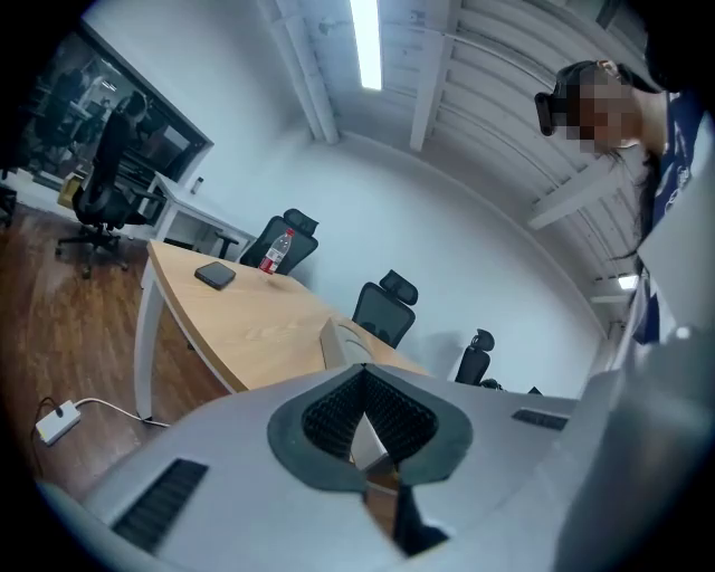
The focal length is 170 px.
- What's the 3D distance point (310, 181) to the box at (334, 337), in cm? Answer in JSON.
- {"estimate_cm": 219.0}
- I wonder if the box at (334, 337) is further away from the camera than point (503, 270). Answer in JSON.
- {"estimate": false}
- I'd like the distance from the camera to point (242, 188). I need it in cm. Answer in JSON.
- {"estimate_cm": 193.3}
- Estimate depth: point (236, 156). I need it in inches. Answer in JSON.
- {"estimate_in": 60.3}
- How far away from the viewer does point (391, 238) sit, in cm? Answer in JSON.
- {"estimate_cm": 178.7}
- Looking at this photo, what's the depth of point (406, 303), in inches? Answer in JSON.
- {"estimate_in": 52.2}
